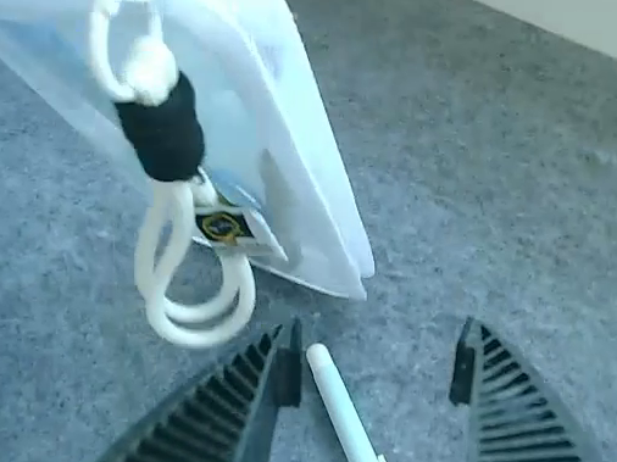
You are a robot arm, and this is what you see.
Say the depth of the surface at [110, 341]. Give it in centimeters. 28
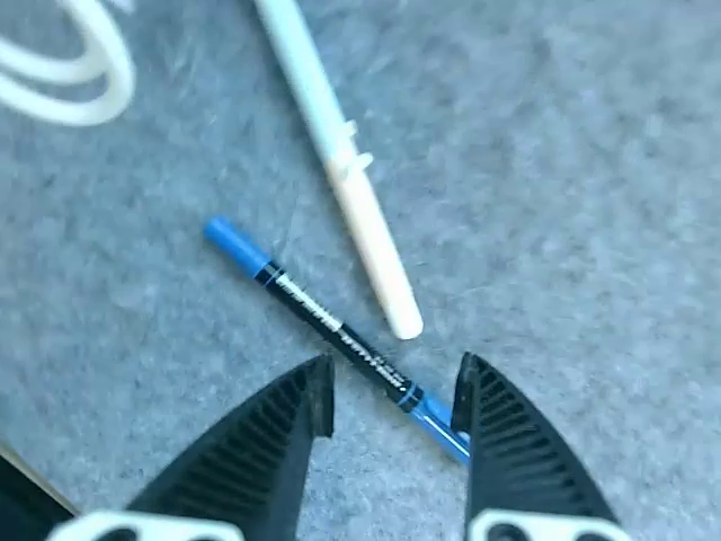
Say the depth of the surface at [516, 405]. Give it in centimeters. 11
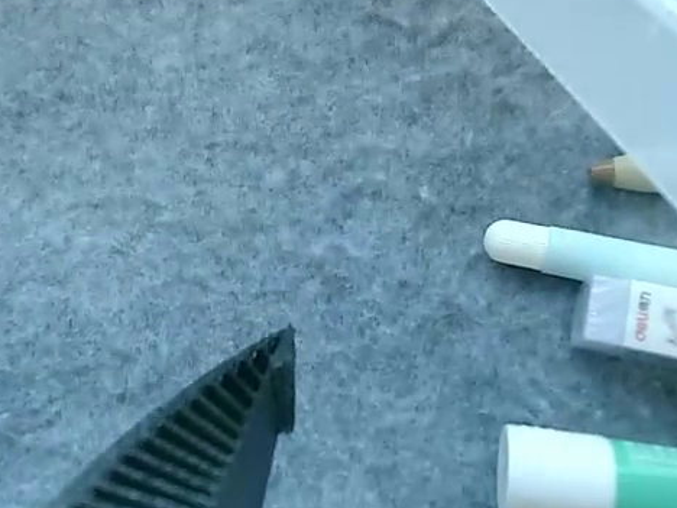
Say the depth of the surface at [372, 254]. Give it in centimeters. 17
